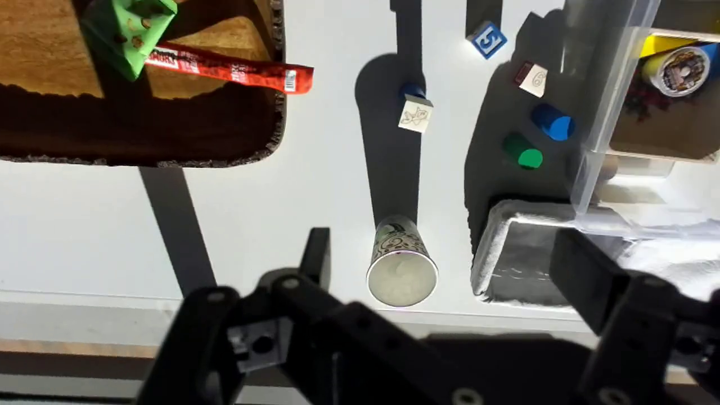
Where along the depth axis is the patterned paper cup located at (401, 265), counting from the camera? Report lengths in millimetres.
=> Looking through the camera, the patterned paper cup located at (401, 265) is about 514 mm away.
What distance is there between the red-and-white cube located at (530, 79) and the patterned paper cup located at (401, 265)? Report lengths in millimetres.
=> The distance from the red-and-white cube located at (530, 79) to the patterned paper cup located at (401, 265) is 266 mm.
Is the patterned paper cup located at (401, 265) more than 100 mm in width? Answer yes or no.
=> no
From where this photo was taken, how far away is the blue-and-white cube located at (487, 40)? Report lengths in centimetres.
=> From the lens, the blue-and-white cube located at (487, 40) is about 45.7 cm away.
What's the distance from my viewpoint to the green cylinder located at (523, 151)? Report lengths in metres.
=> The depth of the green cylinder located at (523, 151) is 0.486 m.
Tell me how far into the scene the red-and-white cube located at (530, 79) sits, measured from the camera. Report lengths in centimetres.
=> The camera is separated from the red-and-white cube located at (530, 79) by 47.5 cm.
